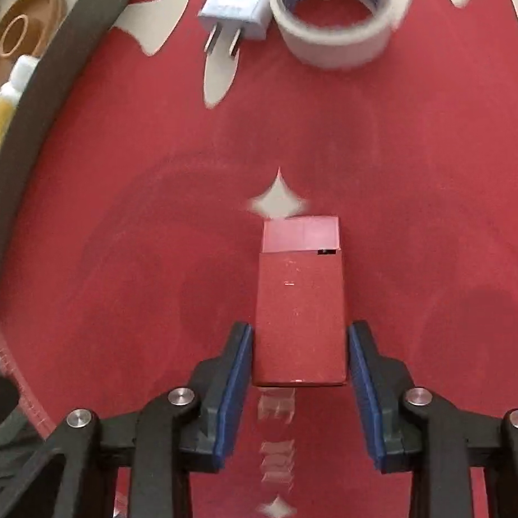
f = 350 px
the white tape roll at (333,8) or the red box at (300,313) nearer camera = red box
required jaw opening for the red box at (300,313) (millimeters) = 32
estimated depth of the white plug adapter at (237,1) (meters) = 0.144
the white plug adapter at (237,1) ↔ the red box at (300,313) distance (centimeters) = 15.3
